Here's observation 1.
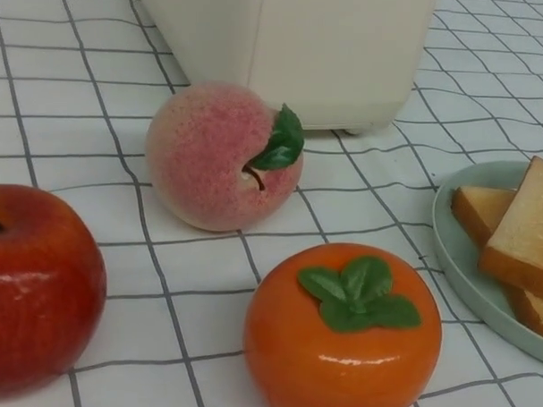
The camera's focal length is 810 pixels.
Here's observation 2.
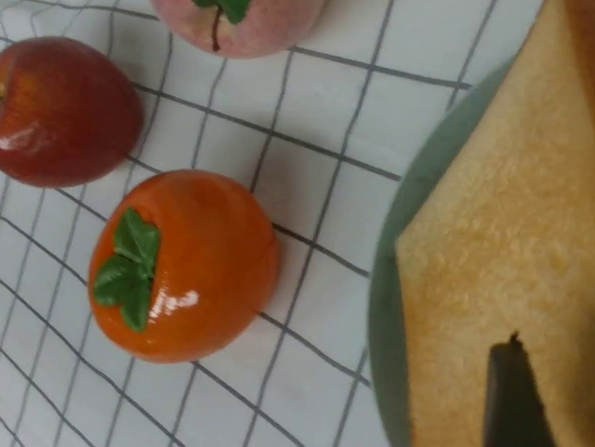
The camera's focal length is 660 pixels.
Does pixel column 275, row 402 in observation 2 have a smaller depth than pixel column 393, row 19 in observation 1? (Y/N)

Y

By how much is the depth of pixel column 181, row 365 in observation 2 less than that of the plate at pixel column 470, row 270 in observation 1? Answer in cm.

9.4

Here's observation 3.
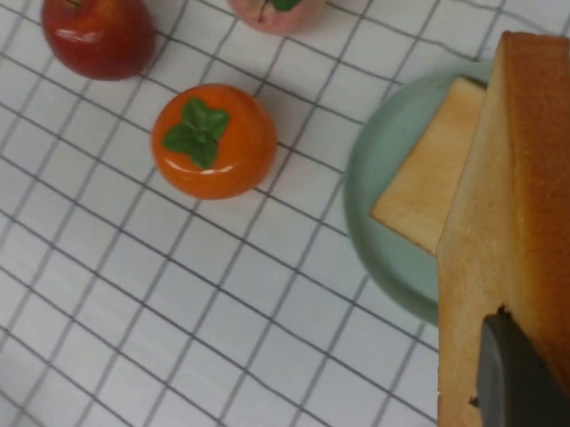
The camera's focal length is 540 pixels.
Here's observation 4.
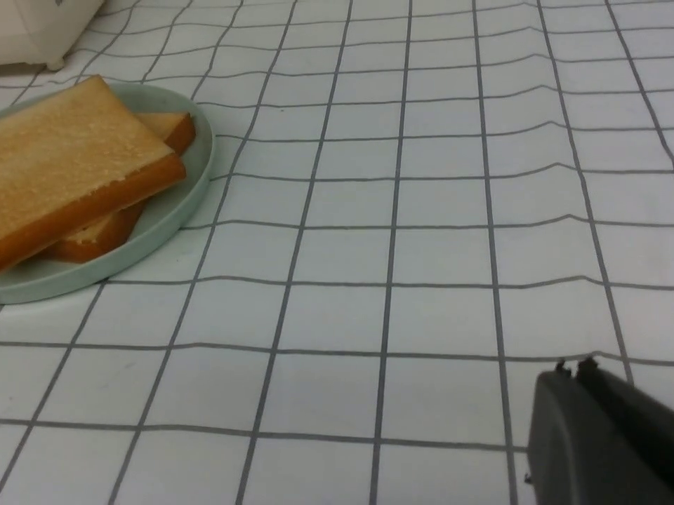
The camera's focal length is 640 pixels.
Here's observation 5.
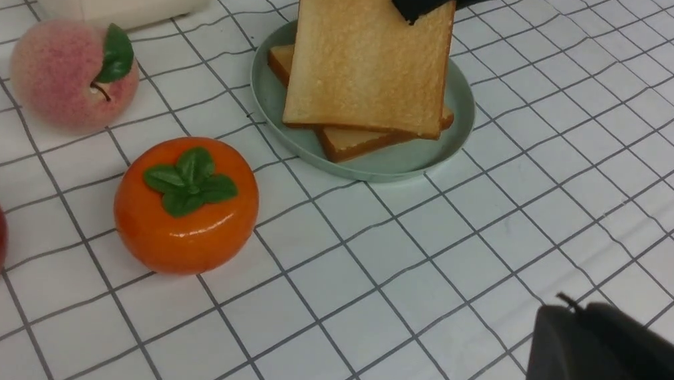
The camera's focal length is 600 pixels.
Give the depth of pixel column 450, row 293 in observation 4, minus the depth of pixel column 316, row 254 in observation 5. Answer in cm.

-12.6

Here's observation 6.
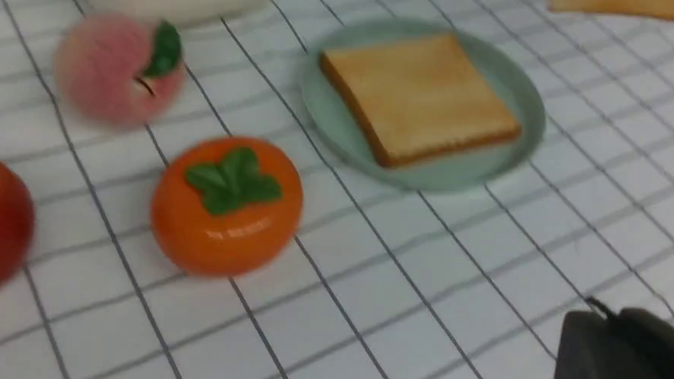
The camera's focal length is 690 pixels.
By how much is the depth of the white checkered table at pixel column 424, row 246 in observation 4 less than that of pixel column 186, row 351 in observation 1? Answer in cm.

5.0

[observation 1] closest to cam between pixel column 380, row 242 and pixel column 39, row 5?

pixel column 380, row 242

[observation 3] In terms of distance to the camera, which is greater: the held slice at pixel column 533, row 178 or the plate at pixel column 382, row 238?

plate

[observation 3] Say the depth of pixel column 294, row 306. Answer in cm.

39.3

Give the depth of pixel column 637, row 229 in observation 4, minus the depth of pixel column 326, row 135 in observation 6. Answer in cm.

-16.2

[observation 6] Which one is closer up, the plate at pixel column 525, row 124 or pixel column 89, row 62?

pixel column 89, row 62

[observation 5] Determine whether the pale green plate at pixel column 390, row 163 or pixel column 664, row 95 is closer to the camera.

pale green plate at pixel column 390, row 163

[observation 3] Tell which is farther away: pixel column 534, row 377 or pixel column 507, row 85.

pixel column 507, row 85

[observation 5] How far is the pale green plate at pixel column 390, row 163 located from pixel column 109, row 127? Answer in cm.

21.2

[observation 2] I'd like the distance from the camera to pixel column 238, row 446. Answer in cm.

31.4

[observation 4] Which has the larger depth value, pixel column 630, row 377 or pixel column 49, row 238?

pixel column 49, row 238

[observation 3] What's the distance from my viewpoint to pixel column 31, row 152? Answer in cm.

49.8

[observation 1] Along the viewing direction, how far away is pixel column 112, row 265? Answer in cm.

39.7

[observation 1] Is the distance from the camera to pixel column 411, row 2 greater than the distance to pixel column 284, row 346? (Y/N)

Y

